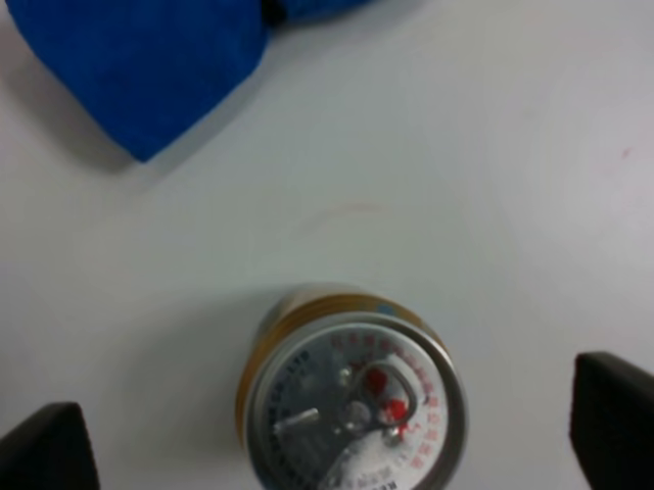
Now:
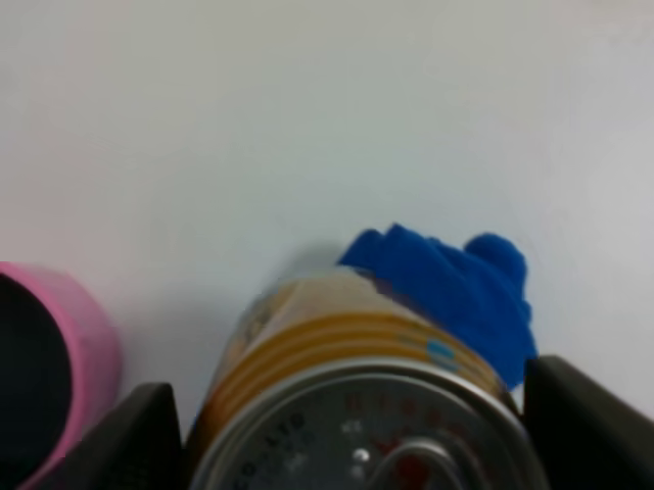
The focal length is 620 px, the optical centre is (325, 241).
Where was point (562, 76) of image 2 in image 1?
out of view
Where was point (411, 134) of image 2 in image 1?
out of view
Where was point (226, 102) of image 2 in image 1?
out of view
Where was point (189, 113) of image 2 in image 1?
out of view
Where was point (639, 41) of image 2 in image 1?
out of view
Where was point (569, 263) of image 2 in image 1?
out of view
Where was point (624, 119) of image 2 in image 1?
out of view
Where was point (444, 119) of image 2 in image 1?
out of view
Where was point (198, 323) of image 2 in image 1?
out of view
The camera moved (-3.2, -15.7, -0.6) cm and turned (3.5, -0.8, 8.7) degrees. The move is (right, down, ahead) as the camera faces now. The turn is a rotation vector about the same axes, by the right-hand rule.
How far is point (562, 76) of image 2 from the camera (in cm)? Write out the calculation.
Same point in image 1: out of view, so can't triangulate
Estimated depth: about 27.0 cm
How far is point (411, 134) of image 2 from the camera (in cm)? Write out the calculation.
Same point in image 1: out of view, so can't triangulate
Estimated depth: about 26.5 cm
